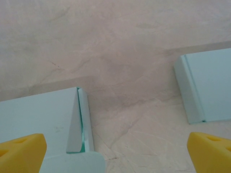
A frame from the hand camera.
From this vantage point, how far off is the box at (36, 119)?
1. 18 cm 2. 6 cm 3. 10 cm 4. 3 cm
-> 1. 18 cm
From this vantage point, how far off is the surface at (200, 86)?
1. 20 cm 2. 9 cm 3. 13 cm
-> 1. 20 cm
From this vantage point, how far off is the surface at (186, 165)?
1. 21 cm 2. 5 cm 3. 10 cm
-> 1. 21 cm
